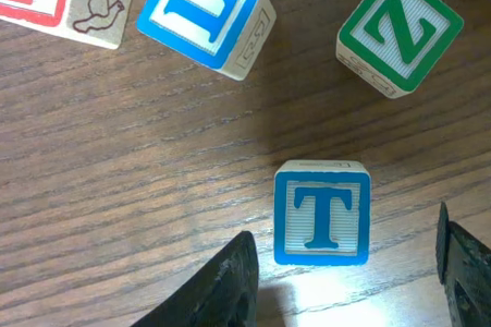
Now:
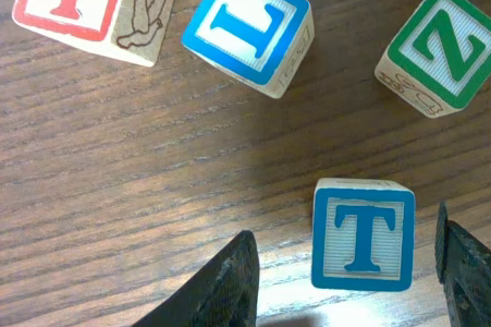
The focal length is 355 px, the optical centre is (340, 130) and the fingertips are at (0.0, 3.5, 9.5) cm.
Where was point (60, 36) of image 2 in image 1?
[16, 21]
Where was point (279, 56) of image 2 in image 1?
[232, 40]
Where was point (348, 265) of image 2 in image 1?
[308, 243]
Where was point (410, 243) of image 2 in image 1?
[367, 221]
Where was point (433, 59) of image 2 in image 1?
[384, 42]
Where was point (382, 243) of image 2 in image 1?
[340, 222]
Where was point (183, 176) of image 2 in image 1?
[151, 155]
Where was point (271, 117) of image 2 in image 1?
[235, 98]
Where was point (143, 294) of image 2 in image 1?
[117, 267]
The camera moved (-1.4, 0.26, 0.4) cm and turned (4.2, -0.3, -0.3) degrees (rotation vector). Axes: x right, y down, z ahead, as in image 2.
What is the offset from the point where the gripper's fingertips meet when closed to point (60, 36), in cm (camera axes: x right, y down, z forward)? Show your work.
In image 1: (16, 21)
Lens distortion: small
Without the rotation = (16, 21) rotated by (-4.2, 0.3, 0.3) degrees = (26, 48)
Disparity in x = 26 - 60 = -34 px
Pixels from centre = 26 - 340 = -314 px
Depth = (focal length * move right - pixels from centre * move ahead) / disparity = (355 * (-1.4) - (-314) * 0.4) / (-34) = (-497 - (-125.6)) / (-34) = -371.4 / (-34) = 10.9 cm
Right of the camera = (x - centre x) * depth / focal length = (60 - 340) * 10.9 / 355 = -8.6 cm
Down from the camera = (y - centre y) * depth / focal length = (36 - 130) * 10.9 / 355 = -2.9 cm
Offset = (right, down, depth) - fingertips = (-8.6, -2.9, 10.9) - (0.0, 3.5, 9.5) = (-8.6, -6.4, 1.4) cm
Would closing now pinch that exact spot? no
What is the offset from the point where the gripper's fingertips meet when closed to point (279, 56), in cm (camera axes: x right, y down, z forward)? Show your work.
In image 1: (232, 40)
Lens distortion: small
Without the rotation = (232, 40) rotated by (-4.2, 0.3, 0.3) degrees = (236, 67)
Disparity in x = 236 - 279 = -43 px
Pixels from centre = 236 - 340 = -104 px
Depth = (focal length * move right - pixels from centre * move ahead) / disparity = (355 * (-1.4) - (-104) * 0.4) / (-43) = (-497 - (-41.6)) / (-43) = -455.4 / (-43) = 10.6 cm
Right of the camera = (x - centre x) * depth / focal length = (279 - 340) * 10.6 / 355 = -1.8 cm
Down from the camera = (y - centre y) * depth / focal length = (56 - 130) * 10.6 / 355 = -2.2 cm
Offset = (right, down, depth) - fingertips = (-1.8, -2.2, 10.6) - (0.0, 3.5, 9.5) = (-1.8, -5.7, 1.1) cm
Would closing now pinch that exact spot? no
